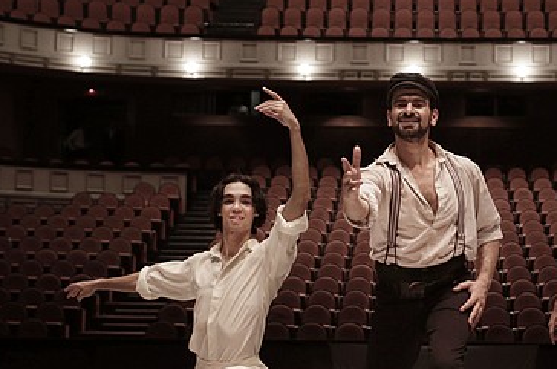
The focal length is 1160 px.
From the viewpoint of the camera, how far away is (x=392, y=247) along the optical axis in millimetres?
4311

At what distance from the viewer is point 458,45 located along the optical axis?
65.0 ft

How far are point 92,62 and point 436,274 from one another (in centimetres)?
1626

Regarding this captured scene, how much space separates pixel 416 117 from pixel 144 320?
971cm

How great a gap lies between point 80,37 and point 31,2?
1396mm

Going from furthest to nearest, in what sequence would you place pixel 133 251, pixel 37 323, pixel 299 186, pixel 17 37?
pixel 17 37 → pixel 133 251 → pixel 37 323 → pixel 299 186

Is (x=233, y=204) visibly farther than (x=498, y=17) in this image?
No

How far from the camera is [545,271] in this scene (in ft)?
43.1

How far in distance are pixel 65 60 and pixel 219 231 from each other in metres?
15.5

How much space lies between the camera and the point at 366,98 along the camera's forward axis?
21373mm

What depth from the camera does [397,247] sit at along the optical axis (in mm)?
4306

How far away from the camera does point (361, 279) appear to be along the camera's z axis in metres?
13.1

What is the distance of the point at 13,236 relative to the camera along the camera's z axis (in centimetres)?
1594

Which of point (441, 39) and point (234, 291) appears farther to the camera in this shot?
point (441, 39)

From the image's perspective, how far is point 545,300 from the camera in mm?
12482

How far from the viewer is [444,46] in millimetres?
19857

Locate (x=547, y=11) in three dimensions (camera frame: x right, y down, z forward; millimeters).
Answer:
(4932, -3184, 20879)

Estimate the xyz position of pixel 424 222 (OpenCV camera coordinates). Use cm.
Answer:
(54, 14, 426)

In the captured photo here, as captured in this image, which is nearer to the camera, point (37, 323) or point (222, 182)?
point (222, 182)

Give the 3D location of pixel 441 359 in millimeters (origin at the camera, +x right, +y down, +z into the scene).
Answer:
(574, 615, 4070)

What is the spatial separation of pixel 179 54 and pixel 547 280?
9268 mm

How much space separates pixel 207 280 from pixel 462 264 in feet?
3.24

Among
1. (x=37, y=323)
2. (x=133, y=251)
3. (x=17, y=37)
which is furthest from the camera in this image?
(x=17, y=37)
